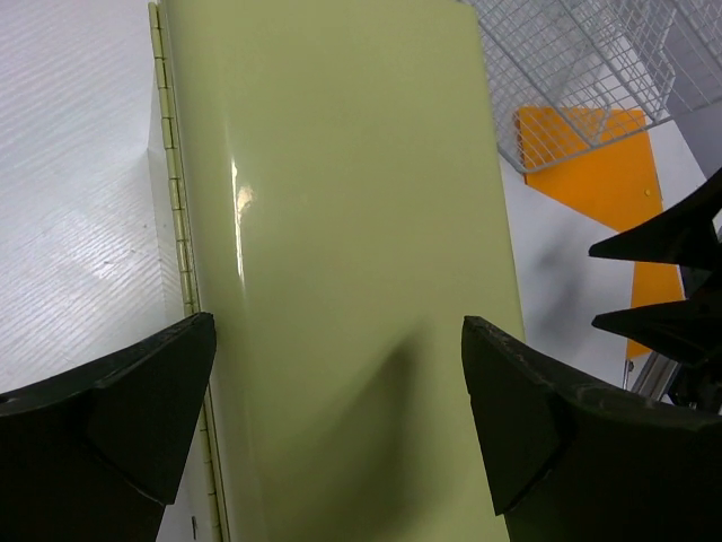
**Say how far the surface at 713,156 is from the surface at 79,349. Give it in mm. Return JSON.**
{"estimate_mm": 899}

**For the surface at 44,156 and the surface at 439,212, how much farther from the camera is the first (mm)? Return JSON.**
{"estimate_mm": 112}

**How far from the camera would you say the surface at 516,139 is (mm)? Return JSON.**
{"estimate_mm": 504}

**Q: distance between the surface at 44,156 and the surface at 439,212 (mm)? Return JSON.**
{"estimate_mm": 280}

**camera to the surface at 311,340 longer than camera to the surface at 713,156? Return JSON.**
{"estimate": false}

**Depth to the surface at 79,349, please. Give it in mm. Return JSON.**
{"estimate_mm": 303}

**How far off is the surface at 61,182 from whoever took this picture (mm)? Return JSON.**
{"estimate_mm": 307}

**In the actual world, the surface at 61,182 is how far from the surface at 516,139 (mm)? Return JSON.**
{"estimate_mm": 447}

